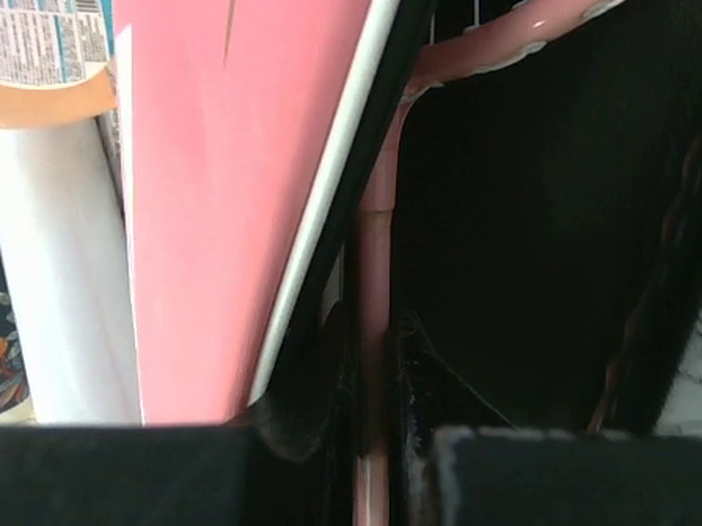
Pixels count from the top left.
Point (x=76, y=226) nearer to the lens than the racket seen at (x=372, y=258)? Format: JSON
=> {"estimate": false}
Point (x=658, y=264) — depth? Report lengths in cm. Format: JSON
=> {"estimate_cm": 11.2}
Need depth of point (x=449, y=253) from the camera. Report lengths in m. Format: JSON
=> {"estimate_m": 0.155}
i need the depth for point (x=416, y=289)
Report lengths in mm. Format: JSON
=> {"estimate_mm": 166}
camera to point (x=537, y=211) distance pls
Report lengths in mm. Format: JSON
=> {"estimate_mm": 132}
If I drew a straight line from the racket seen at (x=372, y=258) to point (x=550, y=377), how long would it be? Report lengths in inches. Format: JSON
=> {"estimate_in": 2.0}
